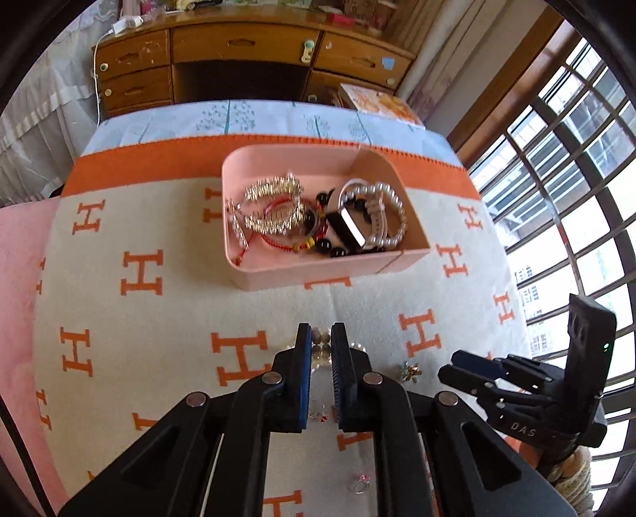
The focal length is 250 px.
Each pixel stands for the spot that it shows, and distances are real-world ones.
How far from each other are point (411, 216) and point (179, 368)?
245 millimetres

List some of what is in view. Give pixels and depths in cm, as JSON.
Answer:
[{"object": "pink tray", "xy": [318, 271], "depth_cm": 19.0}]

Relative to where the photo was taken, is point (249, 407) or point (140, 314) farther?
point (140, 314)

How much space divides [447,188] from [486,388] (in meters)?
0.299

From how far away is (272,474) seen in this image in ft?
0.475

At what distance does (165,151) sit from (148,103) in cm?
78.5

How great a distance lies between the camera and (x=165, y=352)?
6.41 inches

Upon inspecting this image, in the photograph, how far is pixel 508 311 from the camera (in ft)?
0.894

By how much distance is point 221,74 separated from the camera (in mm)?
718

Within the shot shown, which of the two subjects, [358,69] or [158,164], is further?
[358,69]

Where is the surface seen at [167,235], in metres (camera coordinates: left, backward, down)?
(0.140, -0.199, -0.032)

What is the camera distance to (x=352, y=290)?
0.224 meters

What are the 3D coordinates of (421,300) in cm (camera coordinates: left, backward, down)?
(-10.9, -23.9, 3.2)

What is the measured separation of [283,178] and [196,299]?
0.144m

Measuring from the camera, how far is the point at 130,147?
0.728 ft

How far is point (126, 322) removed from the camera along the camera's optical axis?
16.0cm

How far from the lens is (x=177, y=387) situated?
155mm

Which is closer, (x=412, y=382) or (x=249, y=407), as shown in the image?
(x=249, y=407)
